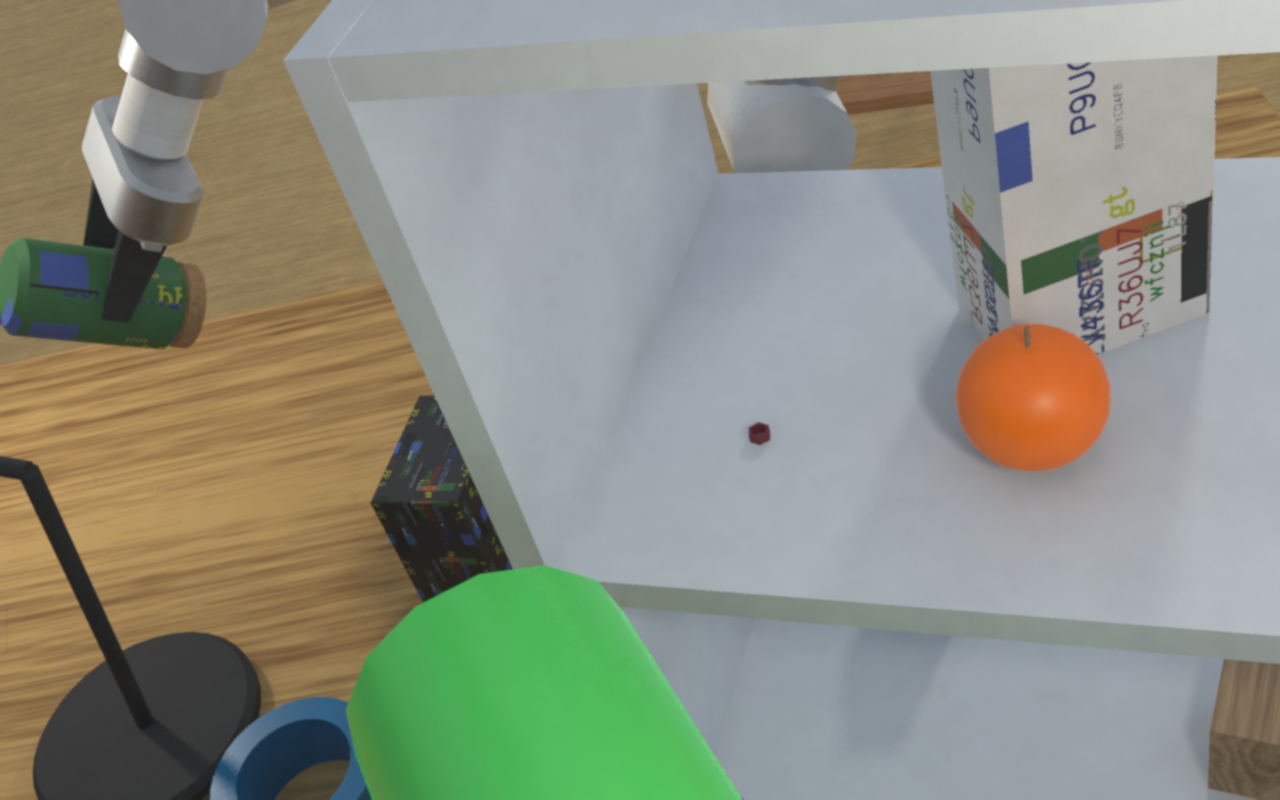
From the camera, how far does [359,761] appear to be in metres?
0.489

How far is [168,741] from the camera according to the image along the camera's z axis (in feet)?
3.275

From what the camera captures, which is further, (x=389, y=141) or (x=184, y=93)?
(x=184, y=93)

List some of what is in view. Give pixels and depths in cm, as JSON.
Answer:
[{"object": "nut", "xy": [759, 429], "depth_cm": 69.1}]

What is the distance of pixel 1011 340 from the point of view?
61.3 cm

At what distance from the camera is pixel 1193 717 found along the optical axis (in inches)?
32.66

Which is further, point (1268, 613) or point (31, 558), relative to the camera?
point (31, 558)

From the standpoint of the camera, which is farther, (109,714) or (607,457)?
(109,714)

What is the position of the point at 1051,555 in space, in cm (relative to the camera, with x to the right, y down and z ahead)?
(16.9, 6.4, 60.0)

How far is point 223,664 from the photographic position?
1.039 m

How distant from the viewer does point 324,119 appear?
1.641 feet

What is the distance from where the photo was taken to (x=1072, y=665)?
873 mm

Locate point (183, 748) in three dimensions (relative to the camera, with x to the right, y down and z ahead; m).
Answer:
(-0.310, 0.237, 0.990)

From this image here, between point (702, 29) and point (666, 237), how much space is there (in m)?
0.348

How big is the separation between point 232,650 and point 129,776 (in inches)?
4.34

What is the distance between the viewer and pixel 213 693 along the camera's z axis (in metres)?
1.021

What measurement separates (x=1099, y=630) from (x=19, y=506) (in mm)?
990

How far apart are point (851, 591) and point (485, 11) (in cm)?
28.3
